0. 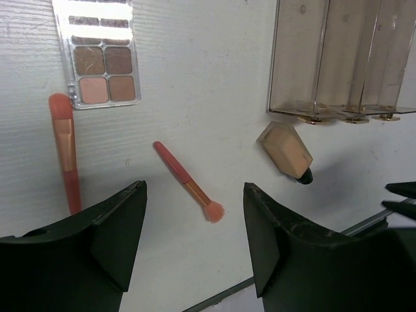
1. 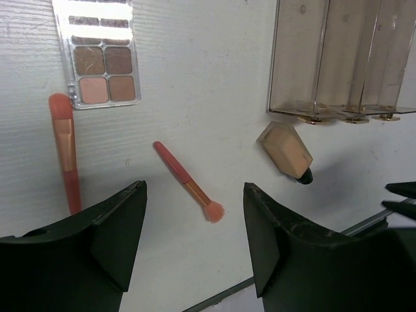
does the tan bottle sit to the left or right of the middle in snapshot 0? right
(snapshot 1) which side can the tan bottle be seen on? right
